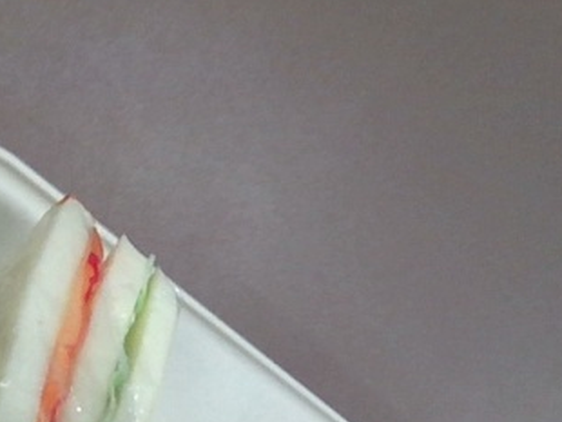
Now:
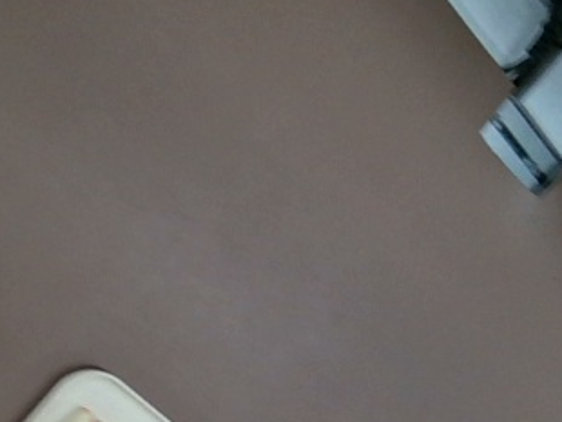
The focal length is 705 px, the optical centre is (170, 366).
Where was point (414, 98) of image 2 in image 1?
out of view
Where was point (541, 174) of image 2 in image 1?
out of view
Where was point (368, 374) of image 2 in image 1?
[488, 154]
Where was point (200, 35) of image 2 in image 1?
out of view
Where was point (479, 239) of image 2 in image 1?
out of view
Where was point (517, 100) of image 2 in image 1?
out of view
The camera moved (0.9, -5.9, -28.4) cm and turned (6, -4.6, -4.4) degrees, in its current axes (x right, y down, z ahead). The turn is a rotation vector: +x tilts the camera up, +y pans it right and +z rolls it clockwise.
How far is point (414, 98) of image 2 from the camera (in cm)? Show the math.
Same point in image 1: out of view, so can't triangulate
Depth ≈ 55.0 cm
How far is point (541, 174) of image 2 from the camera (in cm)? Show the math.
Same point in image 1: out of view, so can't triangulate
Depth ≈ 59.2 cm
